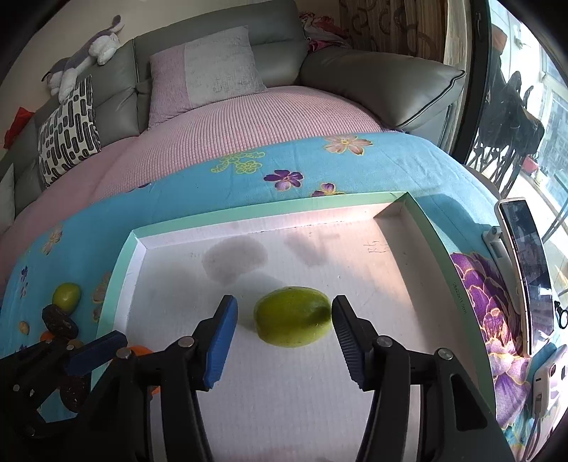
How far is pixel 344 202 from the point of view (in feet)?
0.636

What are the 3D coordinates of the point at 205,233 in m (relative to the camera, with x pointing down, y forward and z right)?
(-0.011, 0.205, -0.077)

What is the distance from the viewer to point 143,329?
15.5 centimetres

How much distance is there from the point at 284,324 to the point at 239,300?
0.063 metres

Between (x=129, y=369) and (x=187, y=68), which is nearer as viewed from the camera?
(x=129, y=369)

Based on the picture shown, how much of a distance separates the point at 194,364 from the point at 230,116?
0.501m

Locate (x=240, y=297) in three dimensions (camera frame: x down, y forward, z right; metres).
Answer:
(0.043, 0.169, -0.034)

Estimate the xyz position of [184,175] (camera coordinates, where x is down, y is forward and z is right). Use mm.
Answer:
(-107, 300, -152)

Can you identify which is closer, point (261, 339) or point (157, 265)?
point (261, 339)

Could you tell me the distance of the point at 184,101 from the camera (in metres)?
0.522

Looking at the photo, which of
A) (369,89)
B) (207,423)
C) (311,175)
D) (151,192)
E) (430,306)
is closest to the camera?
(207,423)

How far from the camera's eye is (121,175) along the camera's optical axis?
365 mm

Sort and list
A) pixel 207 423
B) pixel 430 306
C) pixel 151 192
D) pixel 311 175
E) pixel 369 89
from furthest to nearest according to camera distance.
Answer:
pixel 369 89
pixel 151 192
pixel 311 175
pixel 430 306
pixel 207 423

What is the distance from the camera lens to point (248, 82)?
537 mm

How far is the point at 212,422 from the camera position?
0.354ft

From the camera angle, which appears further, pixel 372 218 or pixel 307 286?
pixel 372 218

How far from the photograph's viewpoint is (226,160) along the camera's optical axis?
0.309 metres

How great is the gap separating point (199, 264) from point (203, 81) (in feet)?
2.081

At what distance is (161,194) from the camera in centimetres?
27.6

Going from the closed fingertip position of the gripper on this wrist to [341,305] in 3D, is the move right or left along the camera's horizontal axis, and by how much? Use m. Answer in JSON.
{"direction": "right", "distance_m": 0.028}

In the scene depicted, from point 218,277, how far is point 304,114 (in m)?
0.382

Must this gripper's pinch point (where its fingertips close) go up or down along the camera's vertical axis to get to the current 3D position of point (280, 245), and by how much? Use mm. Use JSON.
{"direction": "up", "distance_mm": 36}

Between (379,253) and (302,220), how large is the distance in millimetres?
78

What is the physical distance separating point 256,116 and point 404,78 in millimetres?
360

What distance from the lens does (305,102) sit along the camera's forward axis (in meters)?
0.441

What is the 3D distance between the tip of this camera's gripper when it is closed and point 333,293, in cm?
5.1

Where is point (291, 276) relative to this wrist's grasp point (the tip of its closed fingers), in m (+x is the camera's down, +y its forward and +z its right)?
(-0.010, 0.047, 0.006)
